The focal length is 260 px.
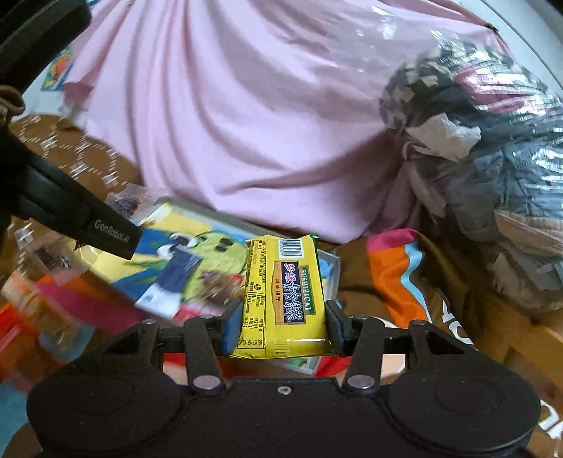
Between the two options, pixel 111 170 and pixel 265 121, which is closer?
pixel 111 170

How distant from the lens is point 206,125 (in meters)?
0.50

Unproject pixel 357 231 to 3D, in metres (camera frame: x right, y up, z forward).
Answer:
(0.150, 0.024, 0.531)

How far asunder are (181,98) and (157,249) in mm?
349

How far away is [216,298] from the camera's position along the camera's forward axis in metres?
0.27

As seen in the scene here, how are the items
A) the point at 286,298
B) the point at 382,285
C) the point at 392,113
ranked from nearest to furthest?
the point at 286,298, the point at 382,285, the point at 392,113

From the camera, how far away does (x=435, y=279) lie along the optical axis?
371 mm

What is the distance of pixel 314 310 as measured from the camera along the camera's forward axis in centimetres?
13.9

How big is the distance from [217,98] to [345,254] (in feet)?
1.36

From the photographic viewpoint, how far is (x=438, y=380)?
4.9 cm

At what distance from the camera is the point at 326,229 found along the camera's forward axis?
0.52 meters

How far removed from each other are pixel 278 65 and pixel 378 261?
453mm

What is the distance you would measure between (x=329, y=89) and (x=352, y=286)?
1.385 ft

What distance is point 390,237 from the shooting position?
0.40m

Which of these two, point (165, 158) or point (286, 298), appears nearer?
point (286, 298)

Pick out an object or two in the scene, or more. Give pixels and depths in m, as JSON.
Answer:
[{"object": "yellow snack packet", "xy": [283, 296], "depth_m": 0.147}]

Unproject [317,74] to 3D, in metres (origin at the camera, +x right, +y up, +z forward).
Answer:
(0.072, 0.375, 0.500)

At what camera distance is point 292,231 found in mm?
518
